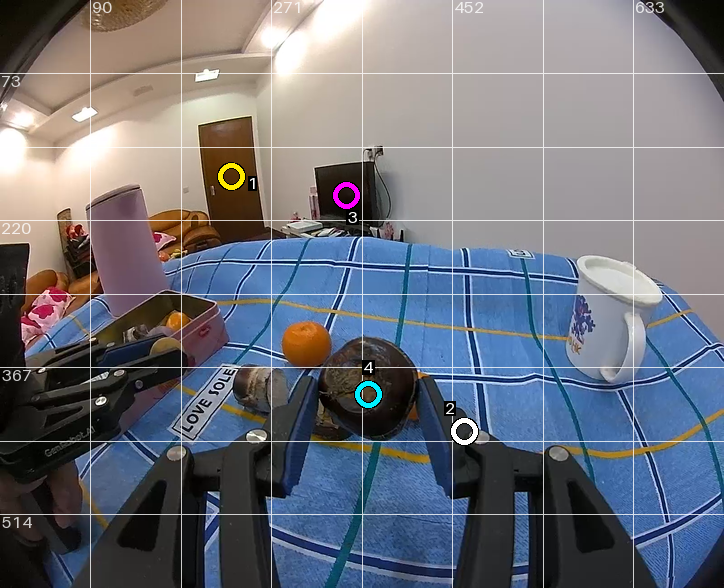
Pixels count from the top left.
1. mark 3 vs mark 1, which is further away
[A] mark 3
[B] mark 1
B
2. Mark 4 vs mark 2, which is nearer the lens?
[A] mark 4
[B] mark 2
B
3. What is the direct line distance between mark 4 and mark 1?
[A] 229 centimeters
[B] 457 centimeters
B
